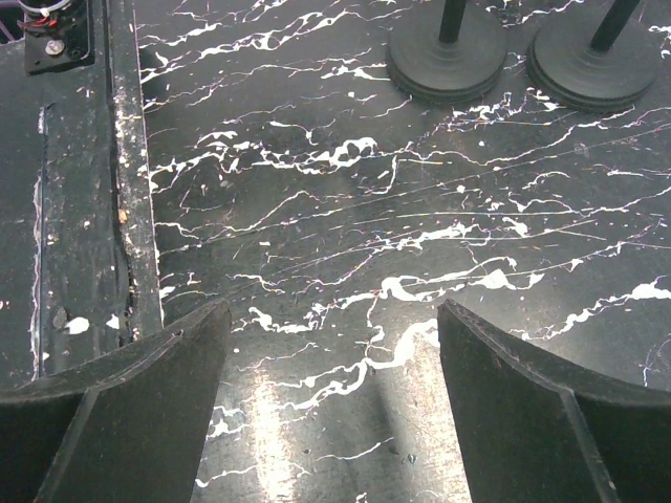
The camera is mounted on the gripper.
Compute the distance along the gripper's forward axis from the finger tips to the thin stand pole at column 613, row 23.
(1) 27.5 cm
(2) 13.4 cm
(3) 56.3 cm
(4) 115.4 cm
(1)
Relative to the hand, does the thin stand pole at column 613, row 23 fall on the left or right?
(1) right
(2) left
(1)
